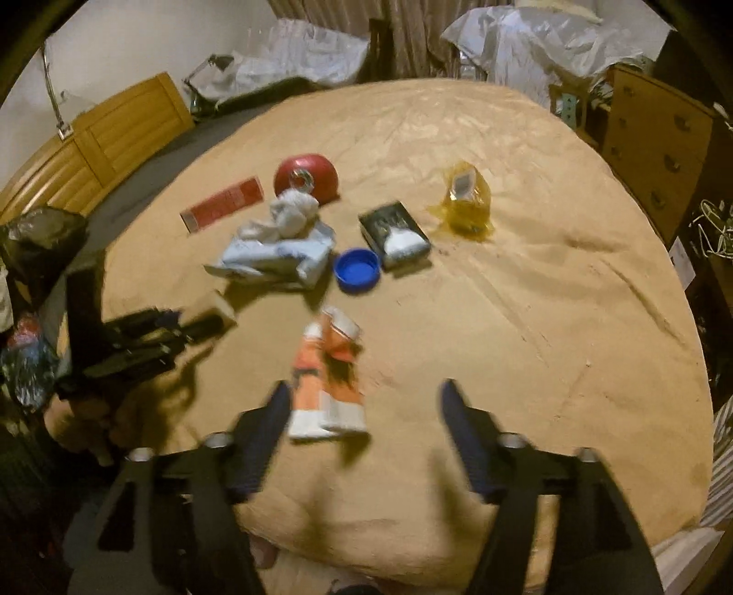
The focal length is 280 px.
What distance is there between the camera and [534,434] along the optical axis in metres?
0.143

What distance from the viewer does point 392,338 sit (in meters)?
0.204

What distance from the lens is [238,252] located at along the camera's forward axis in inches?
9.57

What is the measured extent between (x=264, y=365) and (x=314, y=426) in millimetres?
72

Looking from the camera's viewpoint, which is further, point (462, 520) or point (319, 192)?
point (319, 192)

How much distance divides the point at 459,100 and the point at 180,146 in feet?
4.104

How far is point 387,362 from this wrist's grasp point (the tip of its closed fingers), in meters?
0.066

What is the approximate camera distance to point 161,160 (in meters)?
0.892

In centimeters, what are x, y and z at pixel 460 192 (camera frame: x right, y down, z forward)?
(9.0, -11.4, 24.4)

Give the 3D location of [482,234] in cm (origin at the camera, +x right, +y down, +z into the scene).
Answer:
(11.4, -7.5, 25.4)

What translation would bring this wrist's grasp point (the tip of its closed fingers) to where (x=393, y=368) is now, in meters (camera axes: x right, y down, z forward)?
(0.017, 0.003, 0.061)

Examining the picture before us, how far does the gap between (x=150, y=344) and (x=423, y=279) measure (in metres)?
0.232

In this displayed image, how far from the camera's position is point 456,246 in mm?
251

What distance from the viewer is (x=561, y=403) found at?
0.150 m

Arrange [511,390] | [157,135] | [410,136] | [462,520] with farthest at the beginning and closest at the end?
[157,135], [410,136], [511,390], [462,520]

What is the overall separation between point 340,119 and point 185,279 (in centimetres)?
56.6

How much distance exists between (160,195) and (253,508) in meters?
0.782

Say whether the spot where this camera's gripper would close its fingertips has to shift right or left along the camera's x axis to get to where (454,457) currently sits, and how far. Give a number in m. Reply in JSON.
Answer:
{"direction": "right", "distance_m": 0.052}

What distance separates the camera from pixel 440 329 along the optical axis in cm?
20.2

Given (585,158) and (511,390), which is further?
(585,158)

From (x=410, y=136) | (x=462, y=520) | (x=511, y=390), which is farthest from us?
(x=410, y=136)

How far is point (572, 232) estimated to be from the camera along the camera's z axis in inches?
9.38

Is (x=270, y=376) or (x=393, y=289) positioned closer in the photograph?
(x=270, y=376)

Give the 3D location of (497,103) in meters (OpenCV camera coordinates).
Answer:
(0.373, -0.592, 0.573)

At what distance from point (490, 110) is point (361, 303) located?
66.6 cm

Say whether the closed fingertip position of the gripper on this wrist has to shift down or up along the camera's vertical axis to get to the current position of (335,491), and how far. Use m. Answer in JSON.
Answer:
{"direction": "down", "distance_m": 0.076}

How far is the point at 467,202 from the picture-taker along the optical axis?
23.3cm
